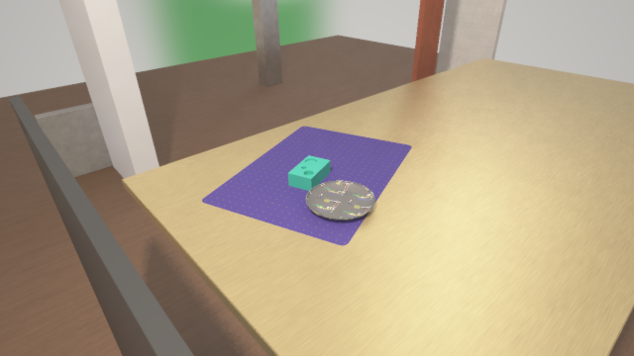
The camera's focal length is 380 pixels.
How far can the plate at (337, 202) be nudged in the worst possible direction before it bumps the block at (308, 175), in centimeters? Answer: 1.0 cm
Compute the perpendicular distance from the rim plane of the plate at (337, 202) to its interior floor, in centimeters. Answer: 1.4 cm
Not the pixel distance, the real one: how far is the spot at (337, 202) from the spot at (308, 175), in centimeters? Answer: 10.4 cm
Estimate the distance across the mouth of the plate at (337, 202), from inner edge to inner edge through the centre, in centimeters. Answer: 15.9 cm
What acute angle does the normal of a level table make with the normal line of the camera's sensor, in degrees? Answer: 60°
